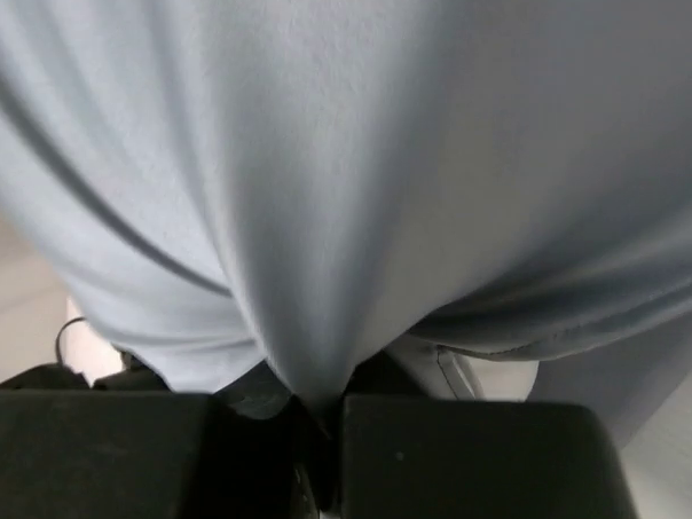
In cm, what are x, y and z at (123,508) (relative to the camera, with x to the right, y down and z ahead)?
(-1.4, 1.6, 2.9)

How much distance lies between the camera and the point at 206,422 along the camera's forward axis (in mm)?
33

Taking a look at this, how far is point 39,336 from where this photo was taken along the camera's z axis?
2.292 ft

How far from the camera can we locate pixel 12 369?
695 millimetres

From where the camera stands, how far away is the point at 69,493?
0.098 ft

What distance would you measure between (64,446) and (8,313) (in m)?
0.78

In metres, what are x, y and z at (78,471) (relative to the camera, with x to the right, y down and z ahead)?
(-0.018, 0.014, 0.031)

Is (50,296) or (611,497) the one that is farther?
(50,296)

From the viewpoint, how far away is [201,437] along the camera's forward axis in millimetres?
32

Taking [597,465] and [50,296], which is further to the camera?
[50,296]

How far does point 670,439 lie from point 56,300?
76.9cm

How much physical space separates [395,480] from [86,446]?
2.2 cm

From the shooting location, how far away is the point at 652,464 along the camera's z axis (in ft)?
0.62

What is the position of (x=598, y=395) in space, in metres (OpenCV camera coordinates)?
(0.117, 0.063, 0.204)

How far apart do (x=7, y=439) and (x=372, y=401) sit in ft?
0.09

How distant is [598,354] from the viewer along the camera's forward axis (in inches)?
8.01

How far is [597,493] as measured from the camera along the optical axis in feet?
0.10

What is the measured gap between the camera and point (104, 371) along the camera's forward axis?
23.84 inches

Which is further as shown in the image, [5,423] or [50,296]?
[50,296]
